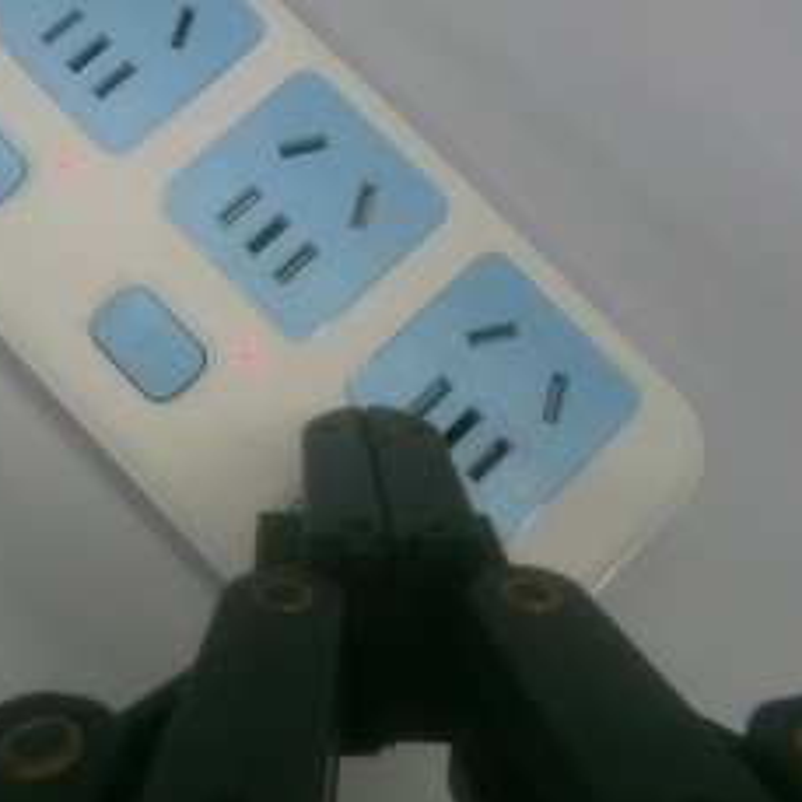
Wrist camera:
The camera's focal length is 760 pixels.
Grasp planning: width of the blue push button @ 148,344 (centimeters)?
~1.1 centimeters
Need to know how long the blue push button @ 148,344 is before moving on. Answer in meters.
~0.018 meters
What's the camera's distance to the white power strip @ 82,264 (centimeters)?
~11.9 centimeters
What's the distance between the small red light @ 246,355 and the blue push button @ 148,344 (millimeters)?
~15 millimeters
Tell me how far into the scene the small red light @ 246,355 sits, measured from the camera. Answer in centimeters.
~11.8 centimeters
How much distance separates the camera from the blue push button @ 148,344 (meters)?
~0.118 meters
